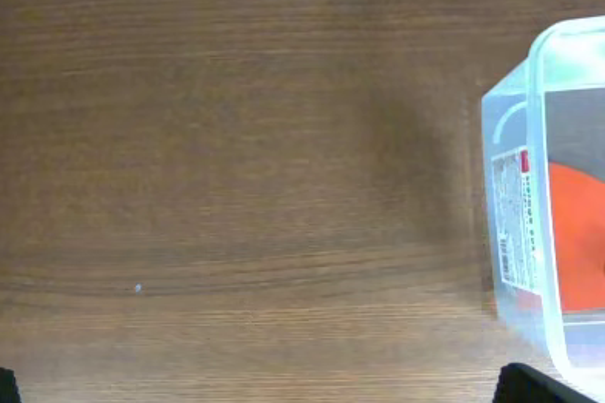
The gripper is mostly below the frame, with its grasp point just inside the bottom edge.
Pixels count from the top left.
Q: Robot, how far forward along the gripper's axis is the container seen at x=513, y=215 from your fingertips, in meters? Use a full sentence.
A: Along the tool axis, the container seen at x=513, y=215 sits beyond the tool tip by 0.190 meters.
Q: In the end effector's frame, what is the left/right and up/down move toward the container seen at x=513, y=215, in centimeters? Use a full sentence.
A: In the end effector's frame, pointing the fingers straight at the container seen at x=513, y=215 calls for a shift of 14.6 centimeters right and 5.5 centimeters down.
